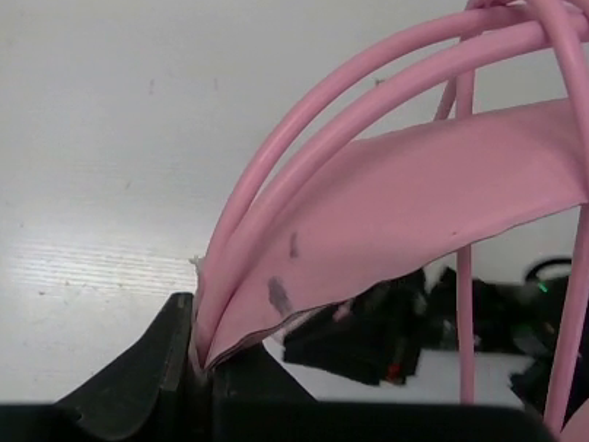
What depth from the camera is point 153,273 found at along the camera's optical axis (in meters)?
0.539

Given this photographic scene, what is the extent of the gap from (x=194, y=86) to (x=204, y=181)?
98mm

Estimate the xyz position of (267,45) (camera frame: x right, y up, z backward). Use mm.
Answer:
(-29, 177, -590)

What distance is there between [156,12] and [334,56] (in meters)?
0.187

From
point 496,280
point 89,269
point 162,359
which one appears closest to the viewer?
point 162,359

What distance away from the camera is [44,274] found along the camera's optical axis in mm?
527

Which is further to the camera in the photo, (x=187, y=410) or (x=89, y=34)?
(x=89, y=34)

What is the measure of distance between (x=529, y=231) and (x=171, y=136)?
1.194ft

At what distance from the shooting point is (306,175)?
0.110 meters

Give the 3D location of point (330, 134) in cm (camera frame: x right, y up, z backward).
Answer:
(0.6, 1.6, -11.1)

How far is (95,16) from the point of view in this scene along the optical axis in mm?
576

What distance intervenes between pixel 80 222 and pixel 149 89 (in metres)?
0.149

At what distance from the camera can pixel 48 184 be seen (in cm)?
54.2

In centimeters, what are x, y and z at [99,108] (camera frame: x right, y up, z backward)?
(-19.5, 11.2, -56.0)

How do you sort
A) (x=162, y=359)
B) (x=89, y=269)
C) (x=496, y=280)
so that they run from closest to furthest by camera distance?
(x=162, y=359) → (x=89, y=269) → (x=496, y=280)

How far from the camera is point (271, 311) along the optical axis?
103mm

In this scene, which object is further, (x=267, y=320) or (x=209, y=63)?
(x=209, y=63)

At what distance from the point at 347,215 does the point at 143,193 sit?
1.537ft

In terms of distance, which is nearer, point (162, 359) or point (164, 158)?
point (162, 359)

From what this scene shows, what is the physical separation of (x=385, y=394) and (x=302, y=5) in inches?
15.61

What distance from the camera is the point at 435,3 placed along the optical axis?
0.616m

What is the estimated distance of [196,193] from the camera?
556 mm

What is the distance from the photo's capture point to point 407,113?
591 mm
